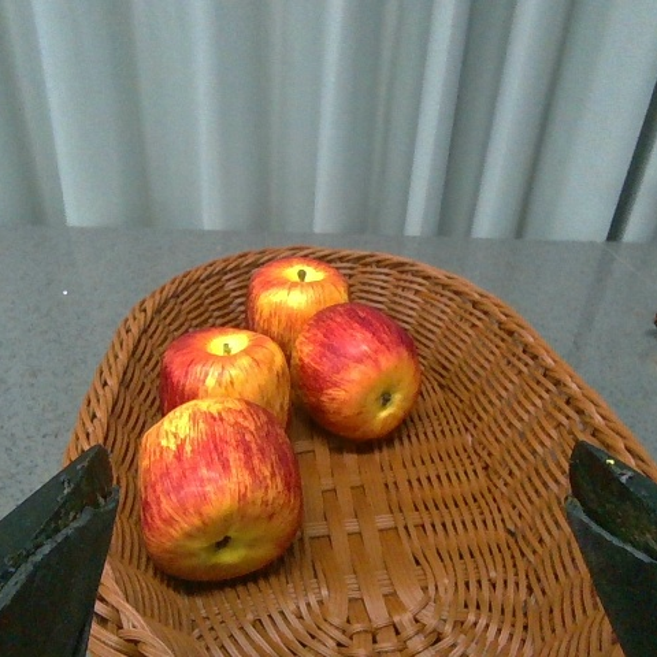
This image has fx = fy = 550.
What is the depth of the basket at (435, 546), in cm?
22.7
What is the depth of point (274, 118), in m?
0.635
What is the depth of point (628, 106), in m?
0.578
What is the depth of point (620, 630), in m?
0.080
